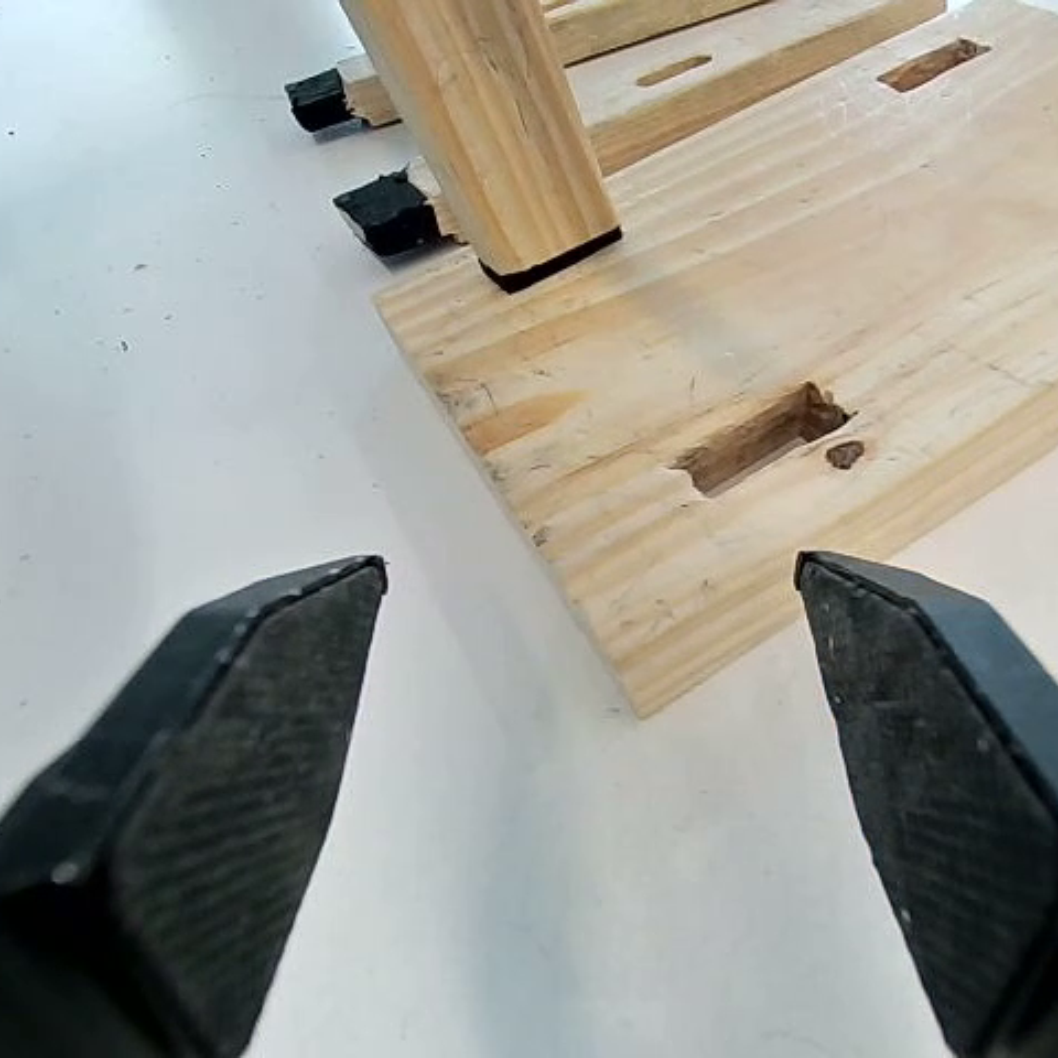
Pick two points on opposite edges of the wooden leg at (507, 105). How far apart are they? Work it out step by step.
Physical size ≈ 3.8 cm
Opposite edges: (424, 149), (562, 77)
Size in pixels = √((562 - 424)² + (149 - 77)²) = 156 px
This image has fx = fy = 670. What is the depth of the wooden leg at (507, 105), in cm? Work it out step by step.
Depth = focal length · physical size / size in pixels = 670 · 3.8 / 156 = 16.3 cm
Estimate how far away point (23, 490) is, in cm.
21.1
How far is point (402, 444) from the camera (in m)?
0.192
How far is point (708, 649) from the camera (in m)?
0.132
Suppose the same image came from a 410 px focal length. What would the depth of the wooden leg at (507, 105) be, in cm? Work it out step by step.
Depth = focal length · physical size / size in pixels = 410 · 3.8 / 156 = 10.0 cm
